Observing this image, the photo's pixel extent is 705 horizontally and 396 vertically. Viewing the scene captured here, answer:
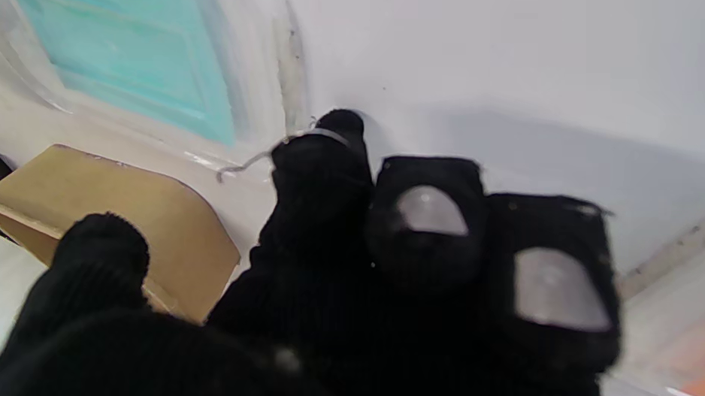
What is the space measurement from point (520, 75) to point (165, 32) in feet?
0.396

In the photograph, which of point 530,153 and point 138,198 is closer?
point 530,153

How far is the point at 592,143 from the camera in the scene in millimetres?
116

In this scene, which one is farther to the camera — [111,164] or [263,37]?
[111,164]

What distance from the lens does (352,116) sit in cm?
13.4

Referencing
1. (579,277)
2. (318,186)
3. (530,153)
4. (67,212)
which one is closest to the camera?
(579,277)

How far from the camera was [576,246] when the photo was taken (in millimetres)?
87

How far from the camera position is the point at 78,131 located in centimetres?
23.2

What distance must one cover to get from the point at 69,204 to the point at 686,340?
0.297 metres

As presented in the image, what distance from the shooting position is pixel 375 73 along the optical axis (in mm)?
123

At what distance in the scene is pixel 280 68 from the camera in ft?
0.443

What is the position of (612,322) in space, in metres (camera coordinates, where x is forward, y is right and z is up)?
(0.081, 0.048, -0.023)

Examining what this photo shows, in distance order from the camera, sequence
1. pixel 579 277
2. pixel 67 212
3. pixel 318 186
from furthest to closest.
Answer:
pixel 67 212, pixel 318 186, pixel 579 277

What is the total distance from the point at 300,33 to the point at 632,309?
0.154m

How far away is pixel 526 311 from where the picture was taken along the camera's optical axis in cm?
8.2

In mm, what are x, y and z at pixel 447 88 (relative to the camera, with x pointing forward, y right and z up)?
(118, 27, 32)

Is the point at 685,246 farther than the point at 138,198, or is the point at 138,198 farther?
the point at 138,198

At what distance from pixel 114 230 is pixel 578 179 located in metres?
0.136

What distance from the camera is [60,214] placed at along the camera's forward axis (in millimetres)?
220

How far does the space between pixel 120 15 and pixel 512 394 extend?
0.169 m

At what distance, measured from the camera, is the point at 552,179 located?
130 millimetres

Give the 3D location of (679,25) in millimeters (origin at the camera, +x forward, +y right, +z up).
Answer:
(87, 68, 36)

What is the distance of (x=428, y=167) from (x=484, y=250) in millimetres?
22
